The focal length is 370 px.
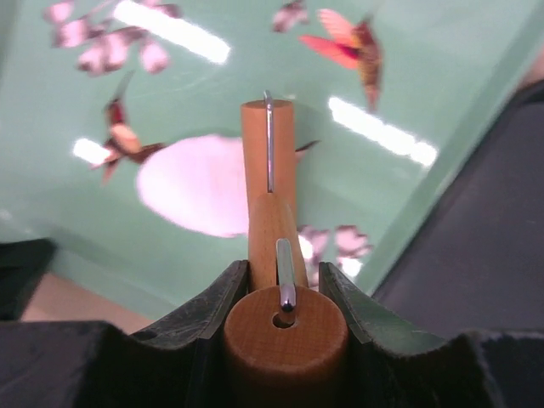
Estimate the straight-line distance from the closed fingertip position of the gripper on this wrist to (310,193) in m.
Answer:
0.125

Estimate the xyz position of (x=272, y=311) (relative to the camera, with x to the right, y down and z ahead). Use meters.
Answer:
(0.000, 0.027, 0.091)

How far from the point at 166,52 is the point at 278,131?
10.1cm

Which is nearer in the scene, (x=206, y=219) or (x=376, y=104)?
(x=376, y=104)

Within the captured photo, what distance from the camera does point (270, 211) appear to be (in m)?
0.172

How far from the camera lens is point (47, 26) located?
0.812ft

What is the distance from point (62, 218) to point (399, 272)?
261 millimetres

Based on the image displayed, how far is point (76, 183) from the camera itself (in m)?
0.278

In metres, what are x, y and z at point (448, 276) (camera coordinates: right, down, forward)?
(0.136, 0.056, 0.275)

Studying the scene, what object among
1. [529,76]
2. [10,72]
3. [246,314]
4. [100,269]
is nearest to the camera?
[246,314]

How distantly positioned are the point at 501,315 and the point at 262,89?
0.254 metres

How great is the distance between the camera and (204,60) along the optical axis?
0.245m

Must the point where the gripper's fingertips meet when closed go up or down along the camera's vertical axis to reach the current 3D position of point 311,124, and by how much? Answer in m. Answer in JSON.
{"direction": "up", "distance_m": 0.082}

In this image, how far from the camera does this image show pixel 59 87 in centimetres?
25.8

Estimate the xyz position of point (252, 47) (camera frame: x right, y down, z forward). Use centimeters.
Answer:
(-1.2, -10.1, 23.9)

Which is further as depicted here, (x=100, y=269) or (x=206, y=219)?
(x=100, y=269)

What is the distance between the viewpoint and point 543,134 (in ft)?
0.794

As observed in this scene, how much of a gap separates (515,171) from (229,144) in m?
0.202

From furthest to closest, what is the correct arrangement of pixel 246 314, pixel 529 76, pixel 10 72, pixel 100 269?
pixel 100 269 > pixel 10 72 > pixel 529 76 > pixel 246 314

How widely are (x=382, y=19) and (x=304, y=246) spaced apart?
162mm

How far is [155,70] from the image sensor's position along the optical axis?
0.249 metres

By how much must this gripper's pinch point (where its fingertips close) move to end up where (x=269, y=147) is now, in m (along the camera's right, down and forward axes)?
(-0.008, -0.059, 0.056)

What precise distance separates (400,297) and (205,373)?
0.792 ft

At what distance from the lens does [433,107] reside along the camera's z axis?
0.790ft

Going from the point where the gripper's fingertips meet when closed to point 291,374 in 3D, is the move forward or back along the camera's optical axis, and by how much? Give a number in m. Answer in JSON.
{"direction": "back", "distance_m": 0.071}

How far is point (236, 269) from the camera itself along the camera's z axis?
0.437 ft

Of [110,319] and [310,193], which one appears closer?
[310,193]
